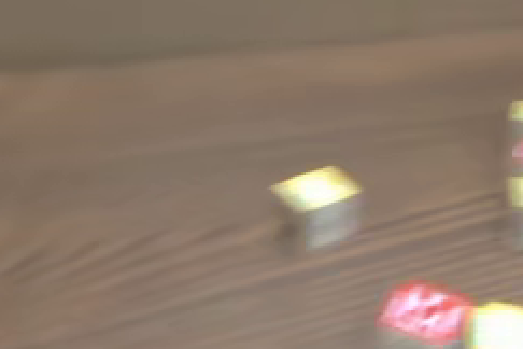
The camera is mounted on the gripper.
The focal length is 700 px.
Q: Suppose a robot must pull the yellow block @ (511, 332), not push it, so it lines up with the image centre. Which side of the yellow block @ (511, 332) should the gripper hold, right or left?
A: Left
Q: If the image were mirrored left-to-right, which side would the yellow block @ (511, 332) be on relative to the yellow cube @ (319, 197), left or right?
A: Left
